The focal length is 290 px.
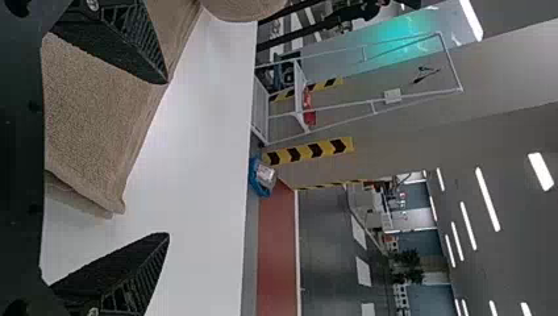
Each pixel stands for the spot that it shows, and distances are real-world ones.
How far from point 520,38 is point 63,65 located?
9.025ft

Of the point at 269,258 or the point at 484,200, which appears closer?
the point at 269,258

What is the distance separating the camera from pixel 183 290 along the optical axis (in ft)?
1.100

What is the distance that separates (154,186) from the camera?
0.326 m

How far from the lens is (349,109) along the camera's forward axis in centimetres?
236.3

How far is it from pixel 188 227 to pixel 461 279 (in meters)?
11.673

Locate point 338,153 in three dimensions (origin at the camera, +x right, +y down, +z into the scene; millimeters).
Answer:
(456, -28, 2348)

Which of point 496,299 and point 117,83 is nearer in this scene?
point 117,83

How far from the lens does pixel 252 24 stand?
27.21 inches

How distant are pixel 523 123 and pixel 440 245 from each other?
12.081 m

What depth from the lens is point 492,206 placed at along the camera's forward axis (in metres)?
5.238

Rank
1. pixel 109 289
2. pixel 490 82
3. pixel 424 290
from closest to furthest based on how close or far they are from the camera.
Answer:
pixel 109 289
pixel 490 82
pixel 424 290

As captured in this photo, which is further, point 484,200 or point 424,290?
point 424,290

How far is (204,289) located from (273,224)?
2.216 meters

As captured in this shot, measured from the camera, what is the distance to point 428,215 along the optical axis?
1184.3 centimetres

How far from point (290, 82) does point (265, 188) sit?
1120mm

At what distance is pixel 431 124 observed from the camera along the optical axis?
2.055 metres

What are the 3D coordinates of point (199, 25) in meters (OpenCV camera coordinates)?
(-0.141, -0.220, 0.477)

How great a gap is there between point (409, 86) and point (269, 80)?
1388mm

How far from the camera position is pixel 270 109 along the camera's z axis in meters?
2.724

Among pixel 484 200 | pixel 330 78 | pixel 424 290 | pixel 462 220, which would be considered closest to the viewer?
pixel 330 78

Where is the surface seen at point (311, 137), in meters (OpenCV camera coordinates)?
(0.234, -0.161, 2.398)

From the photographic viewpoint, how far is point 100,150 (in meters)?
0.252
